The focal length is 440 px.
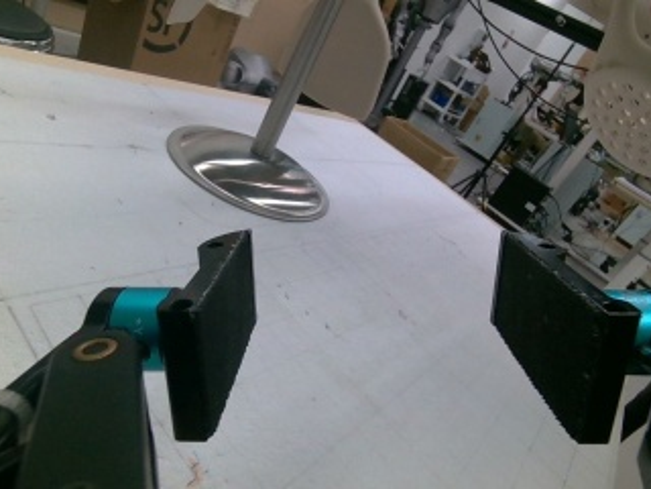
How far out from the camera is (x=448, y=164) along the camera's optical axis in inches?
88.11

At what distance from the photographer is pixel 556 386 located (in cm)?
8.3

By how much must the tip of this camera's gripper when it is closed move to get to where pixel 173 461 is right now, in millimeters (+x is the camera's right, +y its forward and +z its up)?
(-67, 46, -72)

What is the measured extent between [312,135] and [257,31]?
251.1cm

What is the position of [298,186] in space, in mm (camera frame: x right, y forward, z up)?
(-24, 391, 51)

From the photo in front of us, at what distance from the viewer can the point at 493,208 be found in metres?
3.128

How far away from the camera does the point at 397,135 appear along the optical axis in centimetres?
231.0

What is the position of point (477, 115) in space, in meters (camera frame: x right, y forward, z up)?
(1.534, 4.417, 1.308)

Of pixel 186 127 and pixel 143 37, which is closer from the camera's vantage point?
pixel 186 127

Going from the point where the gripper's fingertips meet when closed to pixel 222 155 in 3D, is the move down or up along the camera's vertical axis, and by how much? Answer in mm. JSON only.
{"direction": "up", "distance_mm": 80}

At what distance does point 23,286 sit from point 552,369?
0.201m

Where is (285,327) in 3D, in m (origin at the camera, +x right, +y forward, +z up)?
(-0.022, 0.246, -0.046)

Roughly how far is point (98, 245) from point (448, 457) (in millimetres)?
210

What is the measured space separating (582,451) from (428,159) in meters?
2.042

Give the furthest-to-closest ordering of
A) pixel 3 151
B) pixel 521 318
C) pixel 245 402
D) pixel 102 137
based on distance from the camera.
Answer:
pixel 102 137
pixel 3 151
pixel 245 402
pixel 521 318

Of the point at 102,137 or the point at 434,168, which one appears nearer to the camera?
the point at 102,137

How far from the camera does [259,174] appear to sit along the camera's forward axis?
14.53 inches

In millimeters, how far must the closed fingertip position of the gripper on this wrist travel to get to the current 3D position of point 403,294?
236

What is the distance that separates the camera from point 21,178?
0.242m

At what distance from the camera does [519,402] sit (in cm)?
29.5

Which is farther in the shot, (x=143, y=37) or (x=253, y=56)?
(x=253, y=56)

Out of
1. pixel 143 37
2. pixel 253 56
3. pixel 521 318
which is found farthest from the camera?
pixel 253 56

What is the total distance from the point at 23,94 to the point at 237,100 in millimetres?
257

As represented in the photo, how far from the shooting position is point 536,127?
3.727 meters

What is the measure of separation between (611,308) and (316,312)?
20.7 cm

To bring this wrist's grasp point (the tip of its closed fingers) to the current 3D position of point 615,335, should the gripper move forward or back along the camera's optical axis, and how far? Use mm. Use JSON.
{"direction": "back", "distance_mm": 43}

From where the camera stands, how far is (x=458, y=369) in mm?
293
